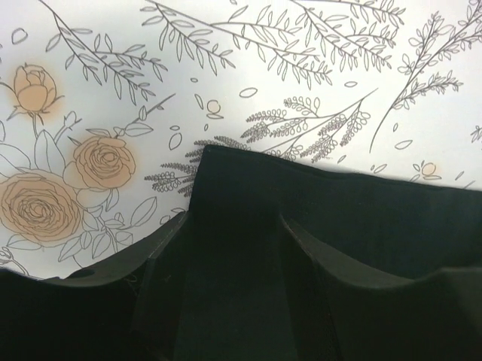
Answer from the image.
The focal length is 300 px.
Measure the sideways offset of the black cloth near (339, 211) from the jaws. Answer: 0.056 m right
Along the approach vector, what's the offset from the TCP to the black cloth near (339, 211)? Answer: 0.006 m
